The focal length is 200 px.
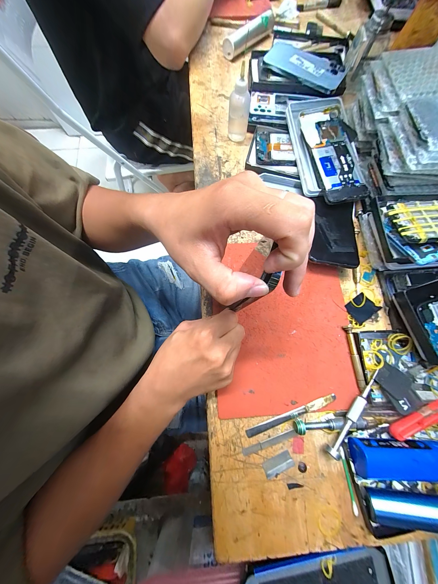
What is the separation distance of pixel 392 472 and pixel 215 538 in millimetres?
217

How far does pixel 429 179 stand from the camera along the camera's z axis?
0.885 feet

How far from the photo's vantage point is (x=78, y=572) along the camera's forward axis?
0.288 metres

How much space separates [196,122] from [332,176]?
284 mm

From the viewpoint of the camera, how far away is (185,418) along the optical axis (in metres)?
0.406

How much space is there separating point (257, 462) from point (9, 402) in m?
0.277

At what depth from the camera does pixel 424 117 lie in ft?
0.766

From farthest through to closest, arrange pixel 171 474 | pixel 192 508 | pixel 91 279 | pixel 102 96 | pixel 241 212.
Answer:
pixel 171 474
pixel 102 96
pixel 192 508
pixel 91 279
pixel 241 212

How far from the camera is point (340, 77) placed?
0.369m

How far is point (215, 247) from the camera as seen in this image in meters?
0.145

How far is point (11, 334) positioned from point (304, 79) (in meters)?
0.616

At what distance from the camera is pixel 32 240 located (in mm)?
208

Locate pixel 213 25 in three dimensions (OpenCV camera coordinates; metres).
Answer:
(-0.012, -0.620, 0.456)

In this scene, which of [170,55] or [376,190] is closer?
[376,190]

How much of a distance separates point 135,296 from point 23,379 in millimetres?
233

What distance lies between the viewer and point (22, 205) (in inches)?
8.12

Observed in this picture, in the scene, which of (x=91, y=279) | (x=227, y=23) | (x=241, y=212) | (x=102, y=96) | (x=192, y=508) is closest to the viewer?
(x=241, y=212)

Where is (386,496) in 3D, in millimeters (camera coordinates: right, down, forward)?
(190, 232, 222)

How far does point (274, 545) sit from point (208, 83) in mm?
769

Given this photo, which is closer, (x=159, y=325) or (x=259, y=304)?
(x=259, y=304)

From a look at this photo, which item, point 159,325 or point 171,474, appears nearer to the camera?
point 159,325

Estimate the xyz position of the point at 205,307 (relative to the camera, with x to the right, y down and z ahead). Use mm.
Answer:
(-21, 25, 302)

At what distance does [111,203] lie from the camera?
0.248 metres
